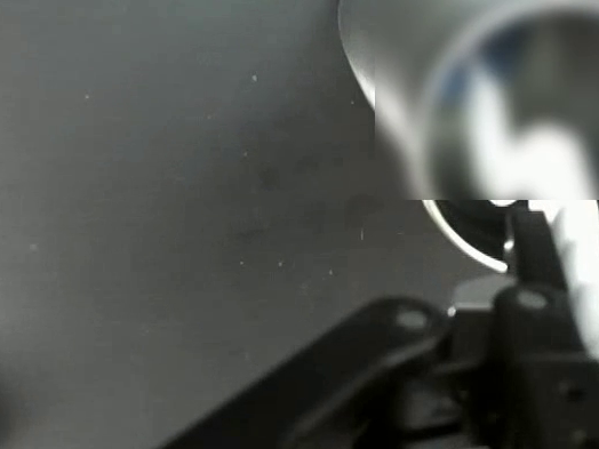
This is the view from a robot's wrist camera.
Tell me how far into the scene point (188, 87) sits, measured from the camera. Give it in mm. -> About 460 millimeters.
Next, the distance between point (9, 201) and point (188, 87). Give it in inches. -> About 4.6 inches.
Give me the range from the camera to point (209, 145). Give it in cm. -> About 47.3 centimeters.
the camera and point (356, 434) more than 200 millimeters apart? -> Nope.
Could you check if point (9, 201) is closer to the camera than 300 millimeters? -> Nope.
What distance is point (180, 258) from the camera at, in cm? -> About 50.0 centimeters.
